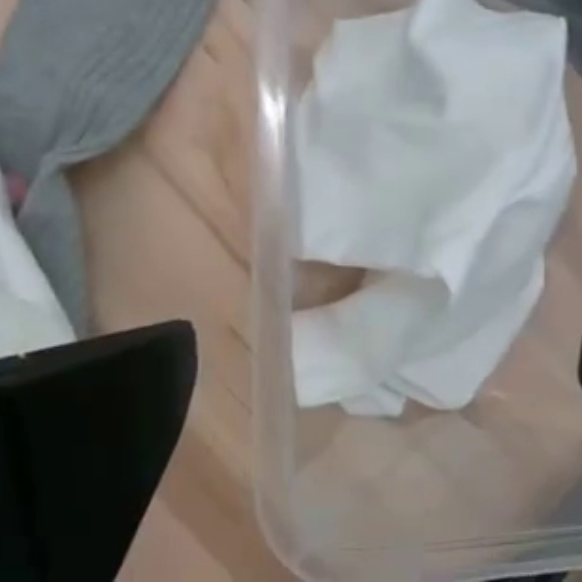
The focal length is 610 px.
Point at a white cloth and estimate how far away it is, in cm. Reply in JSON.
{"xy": [439, 187], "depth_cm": 26.6}
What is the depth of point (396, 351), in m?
0.29
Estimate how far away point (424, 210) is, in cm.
26.6
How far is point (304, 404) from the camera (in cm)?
31.0
